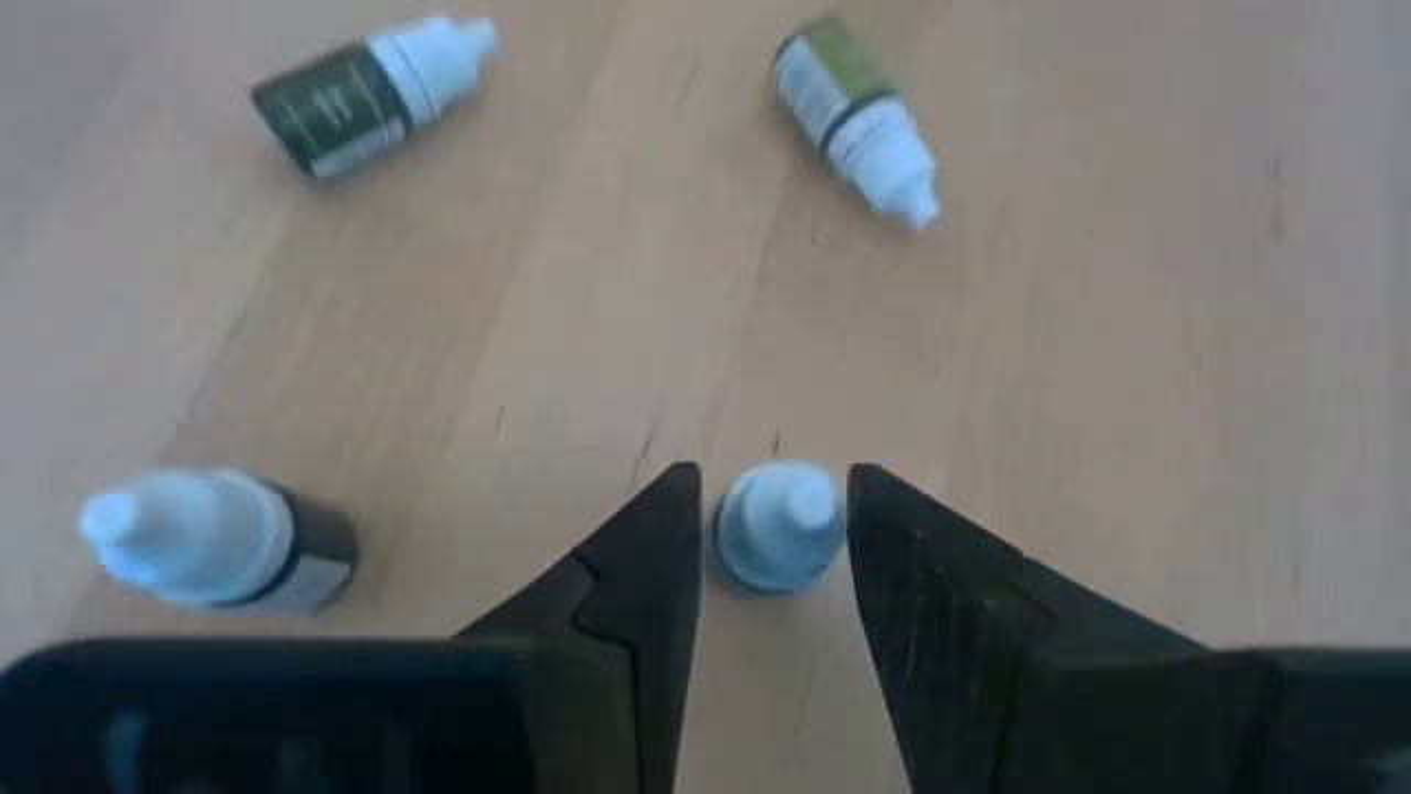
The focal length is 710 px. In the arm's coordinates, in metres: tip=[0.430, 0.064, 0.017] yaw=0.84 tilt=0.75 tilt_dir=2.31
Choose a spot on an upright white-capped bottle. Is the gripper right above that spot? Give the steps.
Upright white-capped bottle: pixel (777, 526)
Where the gripper would land: (768, 520)
Offset right in the picture ≈ 0.001 m
Offset up in the picture ≈ -0.001 m
Picture right, in the arm's axes = (cos(yaw), sin(yaw)) = (cos(0.84), sin(0.84)) = (0.667, 0.745)
Picture up, in the arm's axes = (-sin(yaw), cos(yaw)) = (-0.745, 0.667)
Move = offset right × picture right + offset up × picture up = 0.001 × (0.667, 0.745) + (-0.001) × (-0.745, 0.667) = (0.001, 0.000) m
Target = tip + move = (0.430, 0.064) + (0.001, 0.000) = (0.431, 0.064) m
Length of the move = √(0.001² + 0.000²) = 0.001 m
Lined up (within 0.02 m)? 0.001 < 0.02, so yes
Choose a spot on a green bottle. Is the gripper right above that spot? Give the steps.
Green bottle: pixel (856, 115)
Where the gripper would land: (768, 520)
Offset right in the picture ≈ 0.021 m
Offset up in the picture ≈ 0.082 m
Picture right, in the arm's axes = (cos(yaw), sin(yaw)) = (cos(0.84), sin(0.84)) = (0.667, 0.745)
Picture up, in the arm's axes = (-sin(yaw), cos(yaw)) = (-0.745, 0.667)
Move = offset right × picture right + offset up × picture up = 0.021 × (0.667, 0.745) + 0.082 × (-0.745, 0.667) = (-0.047, 0.070) m
Target = tip + move = (0.430, 0.064) + (-0.047, 0.070) = (0.383, 0.134) m
Length of the move = √((-0.047)² + 0.070²) = 0.084 m
Lined up (within 0.02 m)? 0.084 ≥ 0.02, so no
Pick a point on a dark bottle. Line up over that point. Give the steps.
Dark bottle: pixel (362, 93)
Where the gripper would land: (768, 520)
Offset right in the picture ≈ -0.076 m
Offset up in the picture ≈ 0.080 m
Picture right, in the arm's axes = (cos(yaw), sin(yaw)) = (cos(0.84), sin(0.84)) = (0.667, 0.745)
Picture up, in the arm's axes = (-sin(yaw), cos(yaw)) = (-0.745, 0.667)
Move = offset right × picture right + offset up × picture up = -0.076 × (0.667, 0.745) + 0.080 × (-0.745, 0.667) = (-0.110, -0.003) m
Target = tip + move = (0.430, 0.064) + (-0.110, -0.003) = (0.320, 0.061) m
Length of the move = √((-0.110)² + (-0.003)²) = 0.110 m
Already lined up (within 0.02 m)? 0.110 ≥ 0.02, so no
